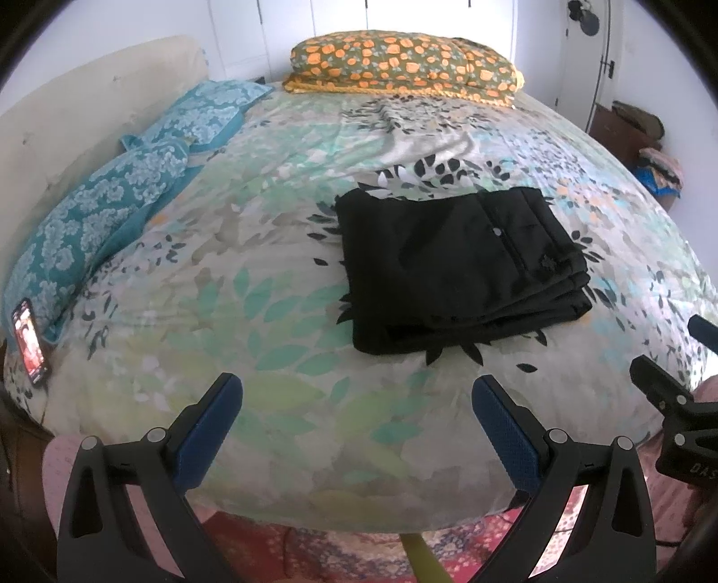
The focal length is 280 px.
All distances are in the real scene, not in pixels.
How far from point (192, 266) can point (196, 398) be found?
0.22 metres

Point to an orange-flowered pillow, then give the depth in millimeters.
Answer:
[403, 63], 730 millimeters

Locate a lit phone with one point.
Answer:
(29,341)

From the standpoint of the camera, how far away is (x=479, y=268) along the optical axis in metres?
0.27

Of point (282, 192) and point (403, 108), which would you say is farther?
point (403, 108)

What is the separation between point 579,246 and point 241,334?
20.66 inches

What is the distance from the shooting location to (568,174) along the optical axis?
483 millimetres

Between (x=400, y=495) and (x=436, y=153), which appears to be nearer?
(x=400, y=495)

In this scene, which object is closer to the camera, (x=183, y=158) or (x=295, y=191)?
(x=295, y=191)

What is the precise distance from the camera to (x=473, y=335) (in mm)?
261

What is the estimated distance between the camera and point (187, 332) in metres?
0.30

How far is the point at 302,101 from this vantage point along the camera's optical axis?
89.0 cm

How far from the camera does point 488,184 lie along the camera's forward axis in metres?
0.46

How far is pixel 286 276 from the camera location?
1.146ft

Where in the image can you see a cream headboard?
[89, 102]

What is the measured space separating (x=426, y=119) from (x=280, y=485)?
87.1 centimetres

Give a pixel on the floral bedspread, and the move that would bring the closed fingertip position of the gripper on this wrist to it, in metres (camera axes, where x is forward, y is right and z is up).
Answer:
[269,277], offset (0.220, -0.111, 0.060)

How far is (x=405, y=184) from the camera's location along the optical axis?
471mm

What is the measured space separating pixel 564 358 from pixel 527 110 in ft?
3.65

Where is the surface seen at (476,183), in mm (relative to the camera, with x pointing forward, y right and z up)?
(458, 230, 215)

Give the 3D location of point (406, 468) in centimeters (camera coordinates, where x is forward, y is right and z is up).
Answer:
(20.0, 4.4, -14.6)
